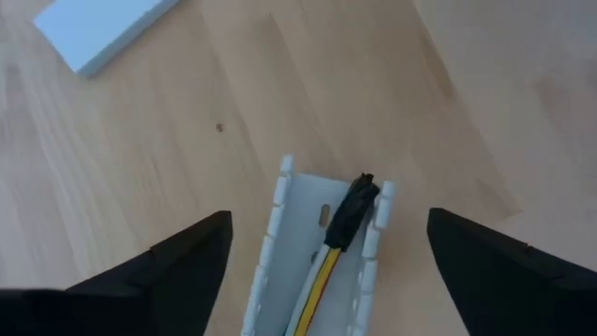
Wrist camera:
Say the depth of the channel at pixel column 290, row 233. [metres]
About 0.18 metres
Say the depth of pixel column 314, row 187. [metres]
About 0.18 metres
Say the depth of pixel column 185, row 265. [metres]
About 0.07 metres
Say the depth of pixel column 175, row 262. [metres]
About 0.07 metres
Say the depth of pixel column 63, row 226. [metres]
About 0.19 metres
Say the depth of pixel column 466, row 197. [metres]
About 0.18 metres
Range to pixel column 26, row 189, in metres?
About 0.19 metres
Distance between the channel at pixel column 290, row 233 and pixel column 314, row 187 please
[metres]
About 0.03 metres
